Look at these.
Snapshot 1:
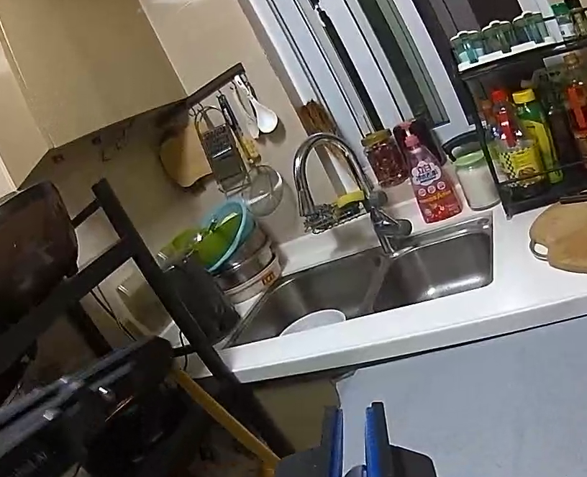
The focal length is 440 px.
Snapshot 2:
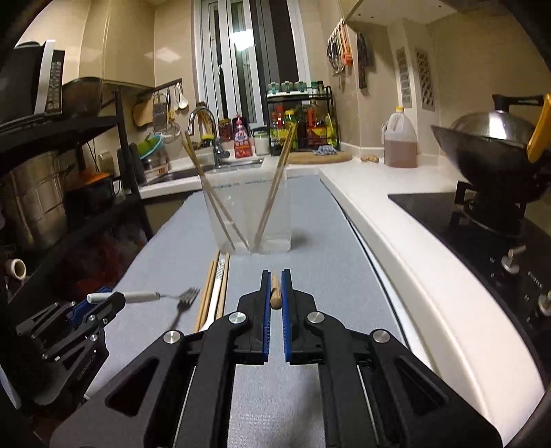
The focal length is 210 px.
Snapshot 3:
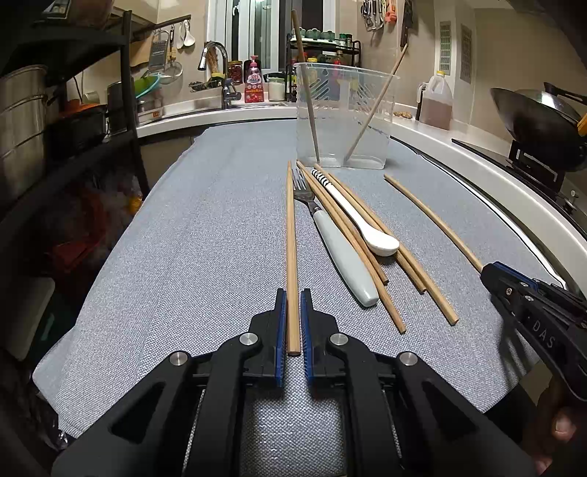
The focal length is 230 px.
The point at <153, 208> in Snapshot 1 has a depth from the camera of 1422mm.
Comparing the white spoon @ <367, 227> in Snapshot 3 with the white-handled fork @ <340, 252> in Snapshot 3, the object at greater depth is the white spoon.
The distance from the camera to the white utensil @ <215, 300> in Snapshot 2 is 281mm.
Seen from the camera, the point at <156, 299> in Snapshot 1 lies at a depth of 1281mm.
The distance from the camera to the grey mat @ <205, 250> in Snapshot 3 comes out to 168mm.
